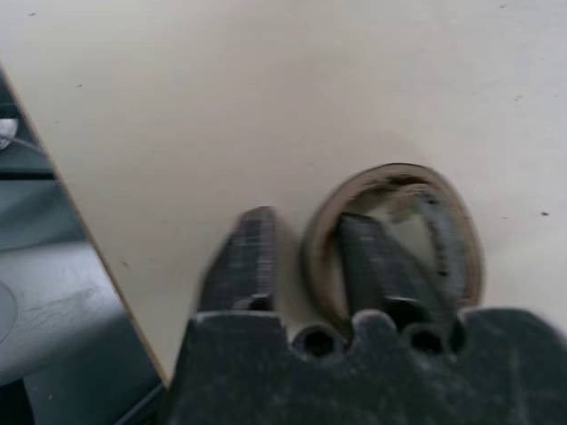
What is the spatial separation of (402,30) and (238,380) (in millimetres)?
124

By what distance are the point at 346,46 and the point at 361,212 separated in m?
0.06

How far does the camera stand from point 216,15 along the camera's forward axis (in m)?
0.12

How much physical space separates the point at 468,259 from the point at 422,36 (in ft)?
0.26

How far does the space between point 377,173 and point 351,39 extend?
5.0 cm

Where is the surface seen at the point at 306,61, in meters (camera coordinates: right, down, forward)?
(0.008, -0.052, 0.121)

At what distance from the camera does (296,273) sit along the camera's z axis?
0.11m

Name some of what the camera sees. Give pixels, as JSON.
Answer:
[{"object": "small dark tape roll", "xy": [392, 234]}]

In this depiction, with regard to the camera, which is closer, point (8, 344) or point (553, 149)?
point (553, 149)

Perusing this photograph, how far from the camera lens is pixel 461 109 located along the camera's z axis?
0.12 m

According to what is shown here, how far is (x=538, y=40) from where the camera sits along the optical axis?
0.412ft

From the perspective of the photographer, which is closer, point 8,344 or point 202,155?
point 202,155

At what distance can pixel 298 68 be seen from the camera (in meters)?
0.12

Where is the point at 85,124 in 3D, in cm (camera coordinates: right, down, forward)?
(-6.5, -2.9, 11.6)

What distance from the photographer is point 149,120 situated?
0.12m

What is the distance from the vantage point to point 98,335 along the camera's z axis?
290mm

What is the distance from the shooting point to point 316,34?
123mm
